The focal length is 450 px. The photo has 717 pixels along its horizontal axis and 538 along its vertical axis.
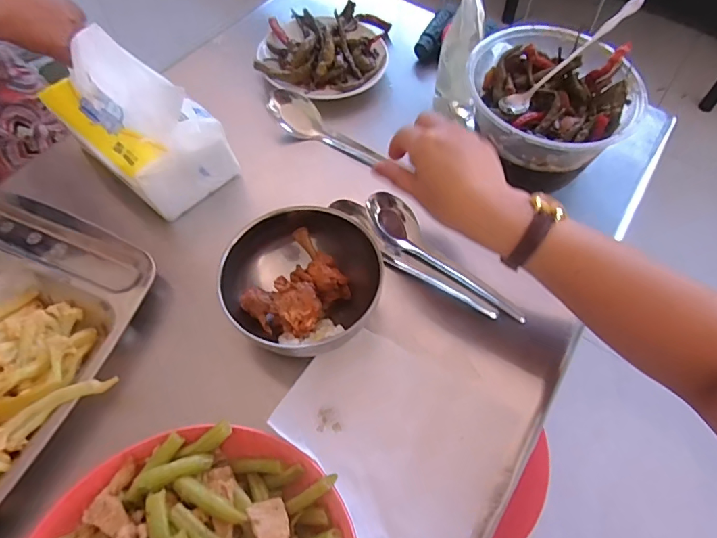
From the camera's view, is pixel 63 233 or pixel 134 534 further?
pixel 63 233

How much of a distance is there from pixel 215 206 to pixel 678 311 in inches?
16.11

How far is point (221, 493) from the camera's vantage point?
0.286 metres

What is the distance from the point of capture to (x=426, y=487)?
1.063 ft

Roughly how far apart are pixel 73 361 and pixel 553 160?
1.401ft

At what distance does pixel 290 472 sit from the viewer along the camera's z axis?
29.7 centimetres

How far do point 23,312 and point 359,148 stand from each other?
32.8 centimetres

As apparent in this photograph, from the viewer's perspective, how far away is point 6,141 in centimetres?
75.5

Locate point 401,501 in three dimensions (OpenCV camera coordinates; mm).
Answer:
(31, 166, 319)

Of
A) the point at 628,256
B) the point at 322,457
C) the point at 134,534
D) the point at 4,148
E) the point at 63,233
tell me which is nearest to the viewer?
the point at 134,534

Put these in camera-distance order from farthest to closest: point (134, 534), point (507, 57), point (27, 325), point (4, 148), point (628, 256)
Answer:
1. point (4, 148)
2. point (507, 57)
3. point (27, 325)
4. point (628, 256)
5. point (134, 534)

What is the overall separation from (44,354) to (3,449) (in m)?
0.066

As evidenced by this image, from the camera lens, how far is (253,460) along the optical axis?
30.6cm

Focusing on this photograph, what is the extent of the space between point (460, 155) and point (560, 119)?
7.19 inches

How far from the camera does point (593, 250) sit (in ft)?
1.032

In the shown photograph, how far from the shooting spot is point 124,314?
37.6cm

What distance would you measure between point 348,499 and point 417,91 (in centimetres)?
47.8

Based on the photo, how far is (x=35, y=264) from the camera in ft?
1.311

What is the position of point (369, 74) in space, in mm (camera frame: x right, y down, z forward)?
(16, -225, 537)

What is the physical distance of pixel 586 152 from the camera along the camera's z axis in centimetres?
39.8

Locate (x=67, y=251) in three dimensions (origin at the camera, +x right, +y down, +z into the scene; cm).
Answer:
(-24.4, -1.4, 41.2)

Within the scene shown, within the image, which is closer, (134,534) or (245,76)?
(134,534)

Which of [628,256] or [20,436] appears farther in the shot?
[20,436]
